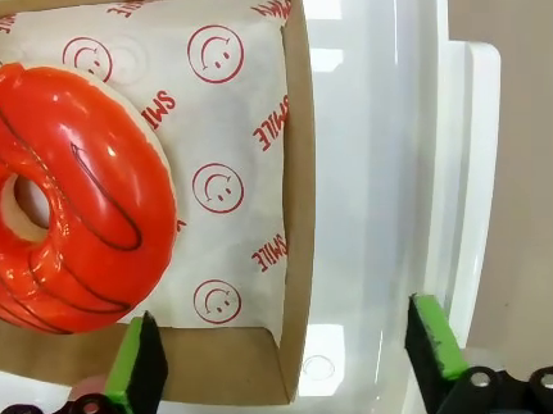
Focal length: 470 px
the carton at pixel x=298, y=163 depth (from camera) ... 14 cm
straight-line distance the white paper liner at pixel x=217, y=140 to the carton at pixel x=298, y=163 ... 3 cm
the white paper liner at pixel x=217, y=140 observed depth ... 14 cm
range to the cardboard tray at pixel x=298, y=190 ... 14 cm
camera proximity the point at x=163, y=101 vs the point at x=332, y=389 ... the point at x=163, y=101
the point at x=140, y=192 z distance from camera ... 12 cm
